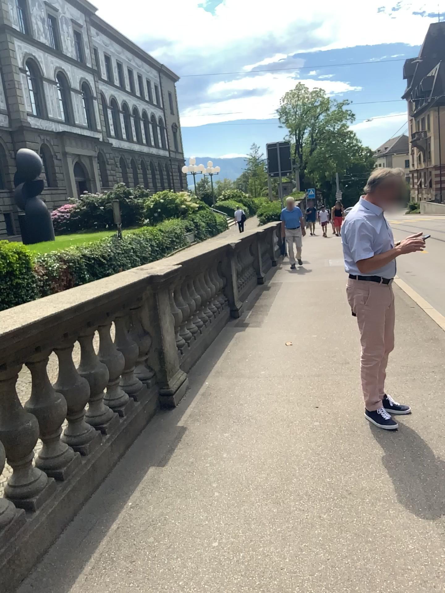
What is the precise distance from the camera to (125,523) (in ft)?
7.71

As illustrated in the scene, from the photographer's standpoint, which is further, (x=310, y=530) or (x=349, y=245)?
(x=349, y=245)

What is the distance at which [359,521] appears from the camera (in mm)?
2297

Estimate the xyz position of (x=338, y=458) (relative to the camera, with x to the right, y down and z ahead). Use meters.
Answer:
(0.68, 0.98, 2.86)

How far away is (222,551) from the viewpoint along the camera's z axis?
2.13m

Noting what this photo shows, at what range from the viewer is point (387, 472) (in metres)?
2.69

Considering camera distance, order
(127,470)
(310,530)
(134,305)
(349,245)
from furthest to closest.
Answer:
(134,305)
(349,245)
(127,470)
(310,530)

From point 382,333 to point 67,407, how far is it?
1.99m

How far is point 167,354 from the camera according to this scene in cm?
382

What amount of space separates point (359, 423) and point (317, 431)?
30cm

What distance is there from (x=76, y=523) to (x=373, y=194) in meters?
2.48

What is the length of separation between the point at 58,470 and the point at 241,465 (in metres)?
1.03

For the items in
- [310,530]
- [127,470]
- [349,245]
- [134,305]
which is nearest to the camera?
[310,530]

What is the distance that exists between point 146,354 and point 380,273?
1.73 metres

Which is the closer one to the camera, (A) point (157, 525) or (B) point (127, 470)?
(A) point (157, 525)

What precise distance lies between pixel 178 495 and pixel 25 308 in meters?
1.24

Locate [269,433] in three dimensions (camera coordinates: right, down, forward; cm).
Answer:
(31, 94, 324)

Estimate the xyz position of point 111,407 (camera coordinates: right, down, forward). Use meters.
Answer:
(-0.69, 0.74, 3.10)

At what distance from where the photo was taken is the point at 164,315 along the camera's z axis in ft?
12.4

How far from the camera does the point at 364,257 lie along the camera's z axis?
3105 mm

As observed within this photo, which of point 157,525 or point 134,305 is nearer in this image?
point 157,525

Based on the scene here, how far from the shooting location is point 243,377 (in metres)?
4.30

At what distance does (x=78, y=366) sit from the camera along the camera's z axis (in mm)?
2816
